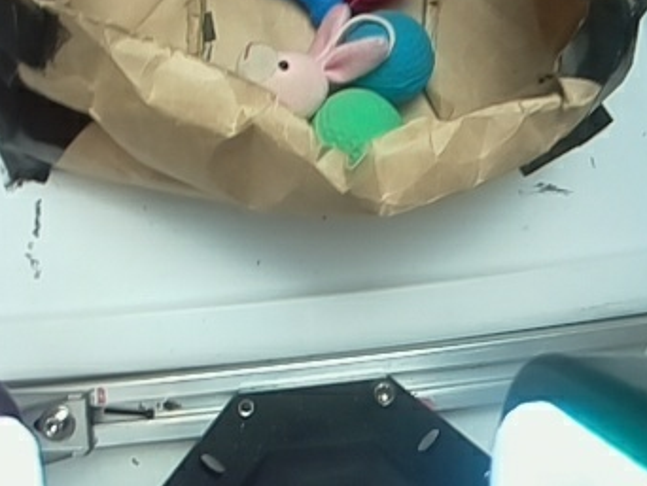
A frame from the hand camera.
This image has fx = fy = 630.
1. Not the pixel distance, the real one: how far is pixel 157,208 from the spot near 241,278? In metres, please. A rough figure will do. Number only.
0.05
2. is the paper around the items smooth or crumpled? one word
Crumpled
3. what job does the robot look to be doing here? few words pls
Possibly picking toys from a bag
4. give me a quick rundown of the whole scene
An open brown paper bag or paper-lined container with black patches on its sides sits on a white surface and holds a pink bunny toy, a green ball, a blue ball and something blue and dark red at the top edge. Below it a metal rail runs across the view, with a black bolted plate in front of it. Parts of what look like gripper fingers show at the bottom corners, with bright glare on them.
